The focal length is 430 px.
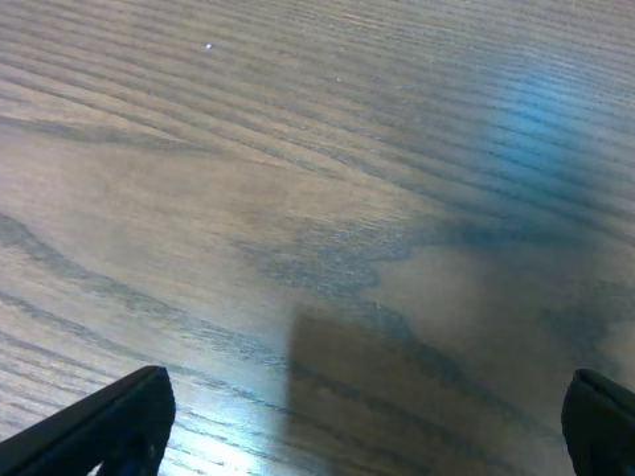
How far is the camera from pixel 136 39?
8.35 inches

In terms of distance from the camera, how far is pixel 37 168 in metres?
0.200

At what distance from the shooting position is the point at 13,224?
193 mm

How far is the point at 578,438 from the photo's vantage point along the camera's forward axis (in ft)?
0.274

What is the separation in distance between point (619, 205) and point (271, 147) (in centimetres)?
14.3

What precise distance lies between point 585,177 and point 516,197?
0.097 ft

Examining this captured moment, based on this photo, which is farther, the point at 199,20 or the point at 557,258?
the point at 199,20

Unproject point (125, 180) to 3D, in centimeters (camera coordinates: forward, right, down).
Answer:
(19.2, -8.1, -2.4)

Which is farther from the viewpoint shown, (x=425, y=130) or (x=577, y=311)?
(x=425, y=130)

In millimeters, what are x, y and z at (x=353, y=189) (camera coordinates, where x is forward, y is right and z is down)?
(175, 15, -20)

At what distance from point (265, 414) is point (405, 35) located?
17.0cm

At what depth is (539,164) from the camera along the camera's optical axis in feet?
0.544

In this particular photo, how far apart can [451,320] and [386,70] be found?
0.112 metres

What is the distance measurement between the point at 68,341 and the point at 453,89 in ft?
0.612

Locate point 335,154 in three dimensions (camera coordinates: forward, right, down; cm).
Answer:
(18.1, 0.8, -3.5)

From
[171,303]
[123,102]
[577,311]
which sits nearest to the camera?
[577,311]

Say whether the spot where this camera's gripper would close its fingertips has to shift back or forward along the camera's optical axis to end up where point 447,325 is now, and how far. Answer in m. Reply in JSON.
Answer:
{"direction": "forward", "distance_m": 0.060}

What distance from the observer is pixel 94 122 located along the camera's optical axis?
20.2 cm

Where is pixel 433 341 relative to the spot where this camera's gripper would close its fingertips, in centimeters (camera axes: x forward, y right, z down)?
(5.9, 3.3, 0.4)

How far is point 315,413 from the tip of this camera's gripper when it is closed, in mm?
66

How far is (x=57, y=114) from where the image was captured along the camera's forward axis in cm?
20.6

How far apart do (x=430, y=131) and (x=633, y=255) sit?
9.3 cm

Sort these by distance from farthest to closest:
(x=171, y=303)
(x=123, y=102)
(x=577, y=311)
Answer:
(x=123, y=102) > (x=171, y=303) > (x=577, y=311)

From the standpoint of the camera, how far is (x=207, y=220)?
18.1 centimetres

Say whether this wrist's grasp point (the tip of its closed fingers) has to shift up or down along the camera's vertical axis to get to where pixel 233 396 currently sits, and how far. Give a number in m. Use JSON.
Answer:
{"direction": "down", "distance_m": 0.024}

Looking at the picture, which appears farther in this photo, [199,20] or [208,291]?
[199,20]

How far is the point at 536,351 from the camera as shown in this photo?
14.7 centimetres
